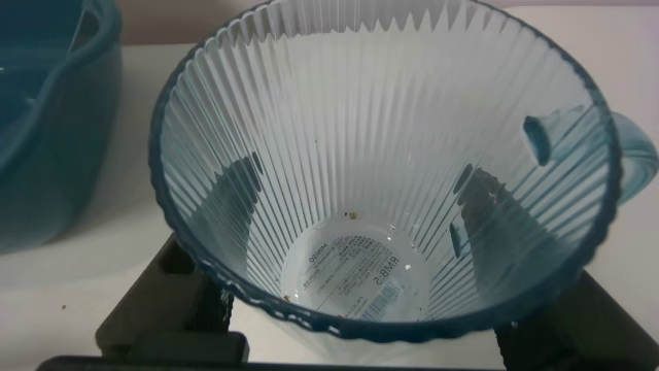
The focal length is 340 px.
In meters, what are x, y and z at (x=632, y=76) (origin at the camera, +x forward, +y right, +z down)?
(0.249, 0.230, -0.085)

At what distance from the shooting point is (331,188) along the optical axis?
0.531 ft

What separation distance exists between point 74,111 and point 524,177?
17.5cm

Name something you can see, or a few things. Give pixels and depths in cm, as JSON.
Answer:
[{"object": "cup", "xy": [391, 155], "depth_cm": 15.0}]

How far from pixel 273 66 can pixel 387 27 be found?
4.3cm

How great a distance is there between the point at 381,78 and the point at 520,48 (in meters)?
0.05

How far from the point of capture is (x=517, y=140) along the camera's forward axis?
107 mm

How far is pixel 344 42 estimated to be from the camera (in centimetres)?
12.3

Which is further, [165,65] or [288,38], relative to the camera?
[165,65]

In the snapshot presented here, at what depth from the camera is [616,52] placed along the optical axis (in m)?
0.26

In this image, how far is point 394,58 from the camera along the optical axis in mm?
125

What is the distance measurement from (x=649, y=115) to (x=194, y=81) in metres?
0.30

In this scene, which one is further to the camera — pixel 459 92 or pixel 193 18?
pixel 193 18

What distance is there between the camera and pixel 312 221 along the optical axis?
0.547 ft

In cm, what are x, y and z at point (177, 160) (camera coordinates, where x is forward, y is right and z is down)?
(8.7, -3.9, -0.8)

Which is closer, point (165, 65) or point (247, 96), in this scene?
point (247, 96)

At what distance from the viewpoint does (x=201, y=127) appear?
0.327 ft

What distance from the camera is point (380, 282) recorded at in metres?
0.16
